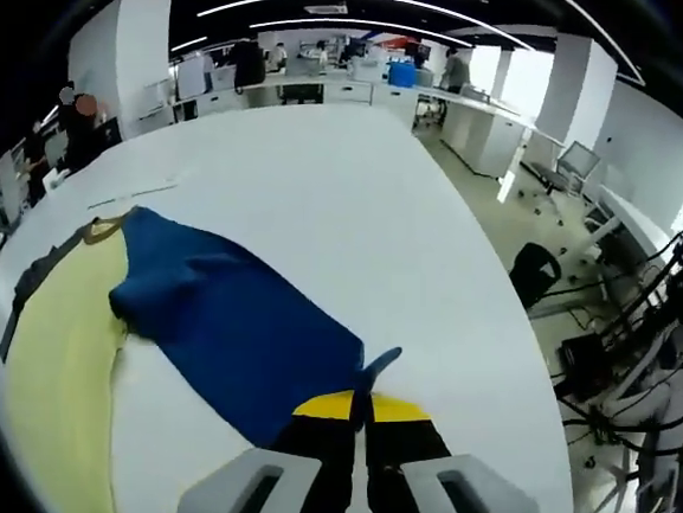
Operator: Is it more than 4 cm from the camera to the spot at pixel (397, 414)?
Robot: Yes
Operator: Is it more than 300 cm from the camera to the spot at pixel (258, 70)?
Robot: No
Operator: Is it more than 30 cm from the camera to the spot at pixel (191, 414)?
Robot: No
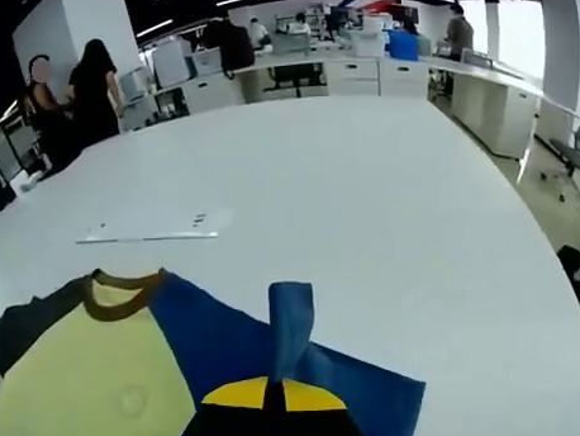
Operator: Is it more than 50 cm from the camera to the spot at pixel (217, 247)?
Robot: No
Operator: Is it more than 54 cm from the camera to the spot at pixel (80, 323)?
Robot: No
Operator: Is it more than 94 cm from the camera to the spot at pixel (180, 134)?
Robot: No
